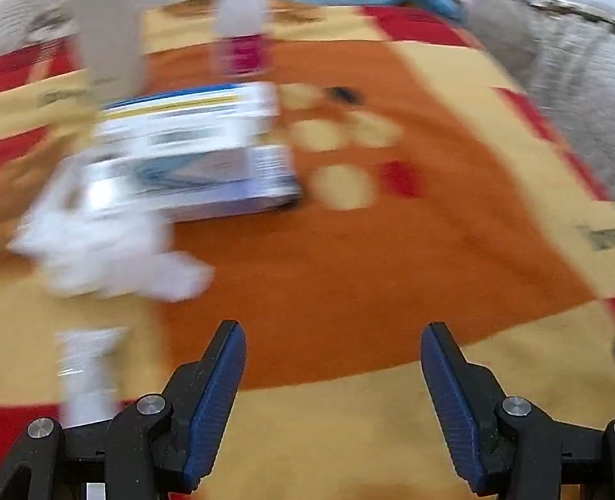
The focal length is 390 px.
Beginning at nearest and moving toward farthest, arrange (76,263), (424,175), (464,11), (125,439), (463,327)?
(125,439) → (76,263) → (463,327) → (424,175) → (464,11)

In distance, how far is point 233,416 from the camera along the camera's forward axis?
167 mm

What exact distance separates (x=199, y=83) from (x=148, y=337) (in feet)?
0.76

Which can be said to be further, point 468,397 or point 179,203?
point 179,203

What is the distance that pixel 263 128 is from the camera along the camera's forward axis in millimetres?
274

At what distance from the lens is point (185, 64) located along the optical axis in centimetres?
33.4

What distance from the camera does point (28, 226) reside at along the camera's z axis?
0.21 meters

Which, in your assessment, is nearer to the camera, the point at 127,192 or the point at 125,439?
the point at 125,439

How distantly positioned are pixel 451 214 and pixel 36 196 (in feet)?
0.95

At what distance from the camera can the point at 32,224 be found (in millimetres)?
210

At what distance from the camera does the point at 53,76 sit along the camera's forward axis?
329 mm

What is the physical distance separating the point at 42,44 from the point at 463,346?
1.931 feet

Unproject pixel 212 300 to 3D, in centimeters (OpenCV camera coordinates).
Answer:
(-4.9, 2.6, 19.9)

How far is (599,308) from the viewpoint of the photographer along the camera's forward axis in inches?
7.55

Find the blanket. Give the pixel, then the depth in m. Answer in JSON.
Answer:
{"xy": [338, 280], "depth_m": 0.210}

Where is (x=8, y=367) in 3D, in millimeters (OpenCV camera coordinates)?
(-168, 67, 165)

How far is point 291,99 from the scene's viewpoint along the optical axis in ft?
1.00

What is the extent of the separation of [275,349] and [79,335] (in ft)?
0.33
